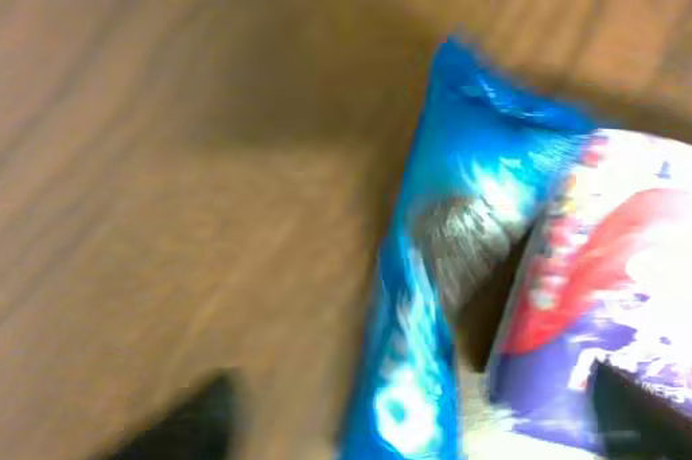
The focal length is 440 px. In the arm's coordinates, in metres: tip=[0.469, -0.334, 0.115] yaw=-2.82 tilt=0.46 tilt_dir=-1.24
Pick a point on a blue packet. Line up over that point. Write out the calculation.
Blue packet: pixel (501, 139)
Where the gripper would land: (402, 320)
Error right in the picture ≈ 0.042 m
Error up in the picture ≈ 0.081 m
Picture right, in the arm's axes = (cos(yaw), sin(yaw)) = (cos(-2.82), sin(-2.82)) = (-0.949, -0.316)
Picture up, in the arm's axes = (-sin(yaw), cos(yaw)) = (0.316, -0.949)
Move = error right · picture right + error up · picture up = 0.042 · (-0.949, -0.316) + 0.081 · (0.316, -0.949) = (-0.014, -0.090) m
Goal = tip + move = (0.469, -0.334) + (-0.014, -0.090) = (0.455, -0.424) m
Length of the move = √((-0.014)² + (-0.090)²) = 0.091 m
Lined up before the move (within 0.02 m)? 0.091 ≥ 0.02, so no
